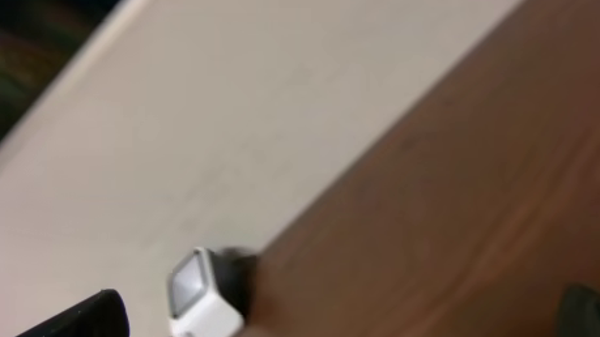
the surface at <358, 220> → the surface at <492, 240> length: 7.8 in
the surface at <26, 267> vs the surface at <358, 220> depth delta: 5.5 in
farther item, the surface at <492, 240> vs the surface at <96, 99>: the surface at <96, 99>
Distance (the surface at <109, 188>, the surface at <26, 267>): 7.0 in
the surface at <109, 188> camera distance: 24.2 in
